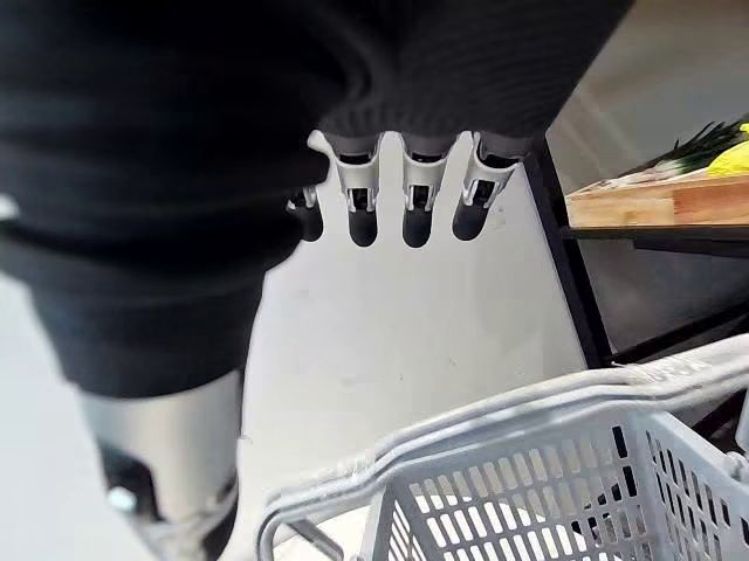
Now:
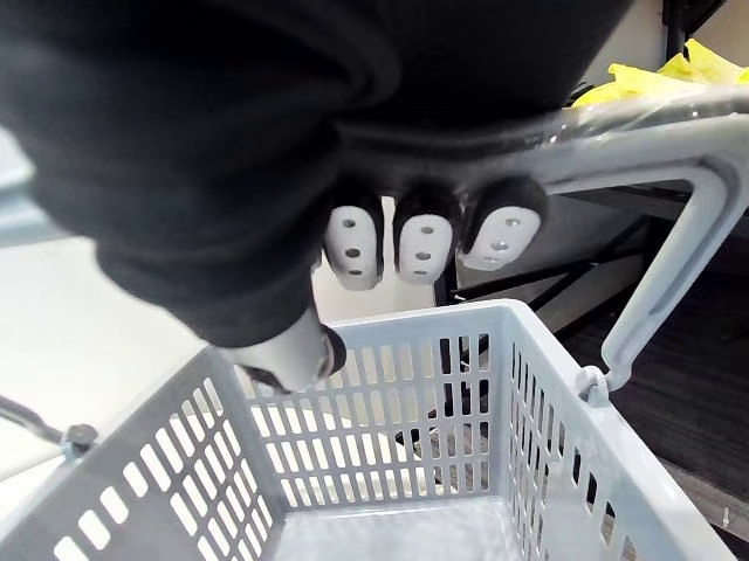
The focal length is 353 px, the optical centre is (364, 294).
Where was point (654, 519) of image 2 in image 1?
out of view
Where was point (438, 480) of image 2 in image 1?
out of view
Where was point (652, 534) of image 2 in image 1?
out of view
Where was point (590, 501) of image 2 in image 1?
out of view
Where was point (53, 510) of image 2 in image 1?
out of view
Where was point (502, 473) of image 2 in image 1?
out of view
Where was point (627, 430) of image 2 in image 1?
out of view
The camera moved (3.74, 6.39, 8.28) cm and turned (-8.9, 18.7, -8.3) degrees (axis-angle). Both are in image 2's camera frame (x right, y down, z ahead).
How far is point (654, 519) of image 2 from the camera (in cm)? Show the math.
Match in image 1: out of view, so can't triangulate
Depth by eye ≈ 9.4 cm
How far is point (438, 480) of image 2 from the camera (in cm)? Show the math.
Match in image 1: out of view, so can't triangulate
Depth by eye ≈ 32.8 cm
